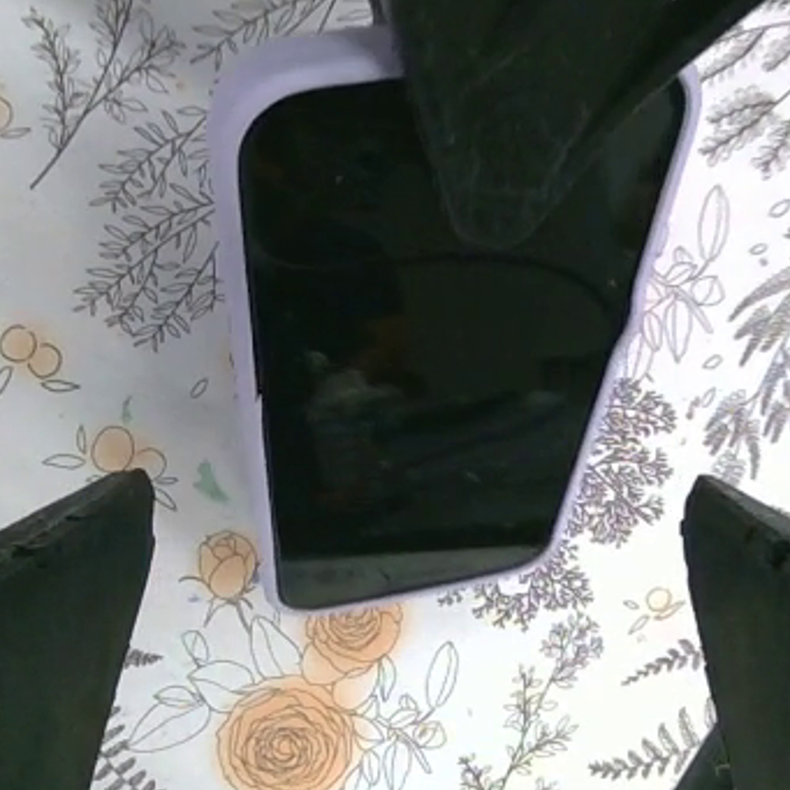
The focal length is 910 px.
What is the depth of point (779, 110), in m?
0.25
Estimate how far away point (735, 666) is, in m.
0.12
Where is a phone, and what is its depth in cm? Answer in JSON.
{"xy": [422, 371], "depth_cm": 16.6}
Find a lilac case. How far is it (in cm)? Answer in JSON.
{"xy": [304, 63], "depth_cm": 11.8}
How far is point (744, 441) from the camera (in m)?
0.27
